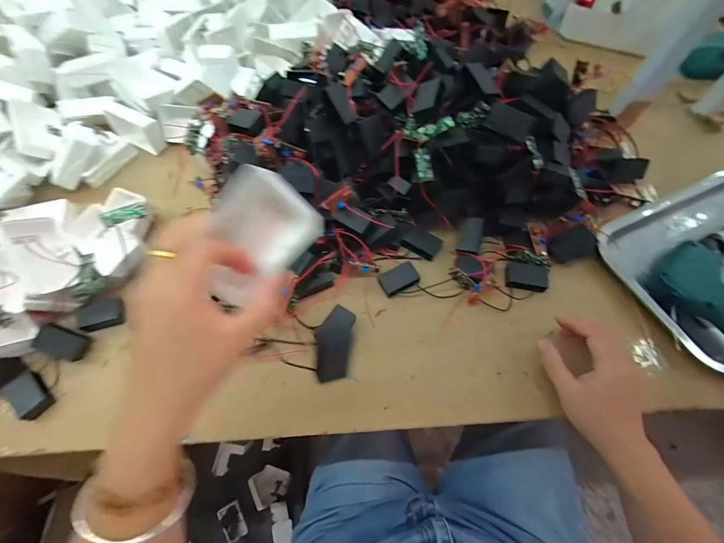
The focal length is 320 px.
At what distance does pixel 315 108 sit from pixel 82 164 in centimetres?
36.8

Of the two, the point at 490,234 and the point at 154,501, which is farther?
the point at 490,234

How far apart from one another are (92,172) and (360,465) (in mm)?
605

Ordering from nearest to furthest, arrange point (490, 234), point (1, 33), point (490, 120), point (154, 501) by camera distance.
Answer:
1. point (154, 501)
2. point (490, 120)
3. point (490, 234)
4. point (1, 33)

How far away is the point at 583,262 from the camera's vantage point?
418 millimetres

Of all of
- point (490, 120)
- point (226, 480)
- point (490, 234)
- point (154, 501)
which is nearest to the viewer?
point (154, 501)

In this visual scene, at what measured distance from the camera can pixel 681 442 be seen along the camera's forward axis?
98.6 centimetres

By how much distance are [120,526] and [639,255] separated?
0.564 m

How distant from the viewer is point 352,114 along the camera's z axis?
39.9cm

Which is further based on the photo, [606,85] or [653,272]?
[606,85]

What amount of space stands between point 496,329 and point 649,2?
0.582 metres

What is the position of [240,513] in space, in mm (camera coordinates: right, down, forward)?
(-352, 704, 938)

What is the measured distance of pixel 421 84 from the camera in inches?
15.86

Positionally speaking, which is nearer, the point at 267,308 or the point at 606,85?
the point at 267,308

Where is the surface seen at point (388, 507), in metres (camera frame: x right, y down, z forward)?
(0.034, 0.312, 0.427)

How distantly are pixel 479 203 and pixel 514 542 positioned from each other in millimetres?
440

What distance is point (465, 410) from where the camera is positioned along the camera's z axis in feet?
1.196

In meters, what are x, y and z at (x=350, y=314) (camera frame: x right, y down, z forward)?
(-0.014, 0.053, 0.394)

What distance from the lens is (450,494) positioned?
45.7 centimetres

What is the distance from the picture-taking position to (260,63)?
0.550 meters

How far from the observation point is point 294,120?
0.397 m

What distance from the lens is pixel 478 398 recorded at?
0.368m

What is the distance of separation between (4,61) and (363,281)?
641 millimetres
